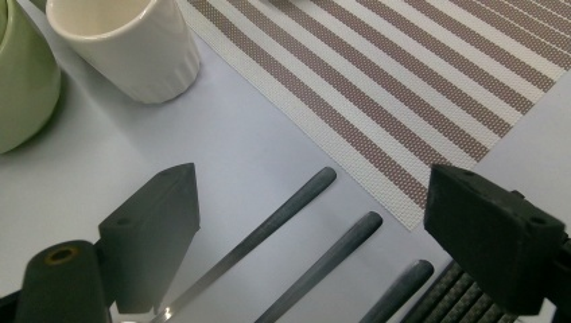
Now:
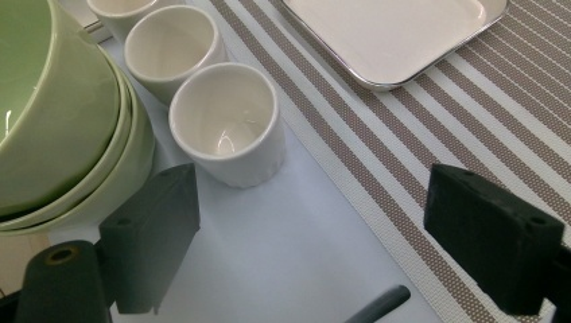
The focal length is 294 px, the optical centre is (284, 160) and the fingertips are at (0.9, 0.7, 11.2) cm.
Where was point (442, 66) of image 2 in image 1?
out of view
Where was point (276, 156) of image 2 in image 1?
[184, 57]
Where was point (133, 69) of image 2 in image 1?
out of view
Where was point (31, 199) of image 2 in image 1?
out of view
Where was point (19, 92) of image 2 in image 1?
out of view
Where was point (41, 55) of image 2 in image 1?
out of view
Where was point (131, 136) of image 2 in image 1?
[8, 28]
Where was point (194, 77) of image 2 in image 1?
out of view
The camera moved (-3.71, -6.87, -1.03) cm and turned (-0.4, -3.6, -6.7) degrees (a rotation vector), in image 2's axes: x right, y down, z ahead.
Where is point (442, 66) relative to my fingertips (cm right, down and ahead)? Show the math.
In image 1: out of view, so can't triangulate
Estimated depth ≈ 23.8 cm
Right of the camera = (x − centre x) × depth / focal length = (442 − 284) × 23.8 / 294 = 12.8 cm
Down from the camera = (y − centre y) × depth / focal length = (66 − 160) × 23.8 / 294 = -7.6 cm
Offset = (right, down, depth) − fingertips = (12.8, -7.6, 23.8) − (0.9, 0.7, 11.2) = (11.9, -8.3, 12.6) cm
Between the fingers? no
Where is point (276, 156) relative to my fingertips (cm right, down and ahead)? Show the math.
In image 1: (184, 57)
Lens distortion: small
With the camera's turn undone = (184, 57) rotated by (0.4, 3.6, 6.7) degrees = (216, 47)
Disparity in y = 47 − 156 = -109 px
Pixels from centre = 47 − 160 = -113 px
Depth = (focal length × move down − pixels from centre × move ahead) / disparity = (294 × (-6.87) − (-113) × (-1.03)) / (-109) = (-2019.78 − 116.39) / (-109) = -2136.17 / (-109) = 19.6 cm
Right of the camera = (x − centre x) × depth / focal length = (276 − 284) × 19.6 / 294 = -0.5 cm
Down from the camera = (y − centre y) × depth / focal length = (156 − 160) × 19.6 / 294 = -0.3 cm
Offset = (right, down, depth) − fingertips = (-0.5, -0.3, 19.6) − (0.9, 0.7, 11.2) = (-1.4, -1.0, 8.4) cm
Between the fingers? no
